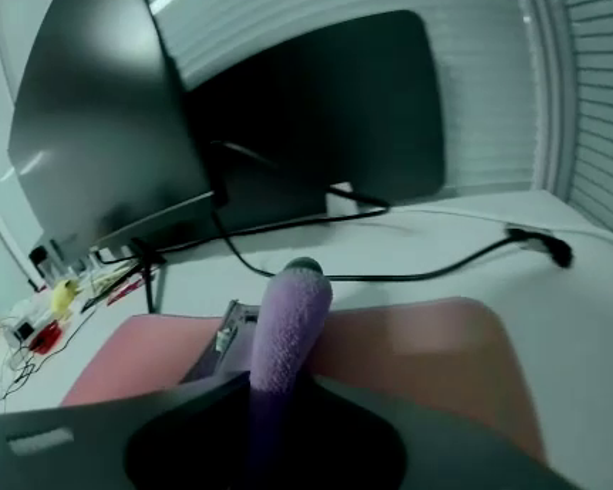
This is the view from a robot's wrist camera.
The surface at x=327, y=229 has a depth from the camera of 336 millimeters.
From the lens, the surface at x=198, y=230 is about 426 millimeters away.
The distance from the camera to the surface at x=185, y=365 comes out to 166 millimeters.
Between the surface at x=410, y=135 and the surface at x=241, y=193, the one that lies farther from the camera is the surface at x=241, y=193.
